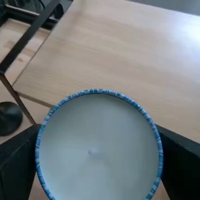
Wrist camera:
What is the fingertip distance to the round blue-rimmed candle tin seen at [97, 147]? 22 mm
